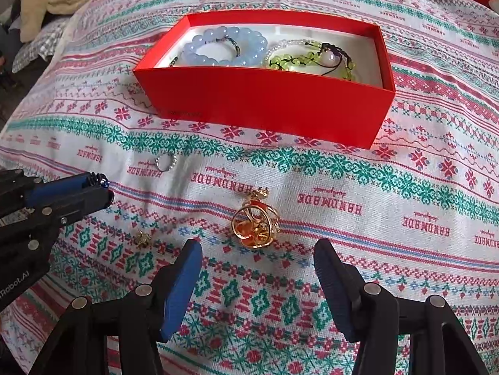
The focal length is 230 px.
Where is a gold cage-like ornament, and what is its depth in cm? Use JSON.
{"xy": [255, 224], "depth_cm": 12.9}
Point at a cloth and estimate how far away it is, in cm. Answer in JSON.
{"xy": [419, 193], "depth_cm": 13.4}
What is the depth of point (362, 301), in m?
0.069
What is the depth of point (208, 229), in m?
0.138
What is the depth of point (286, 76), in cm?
12.1
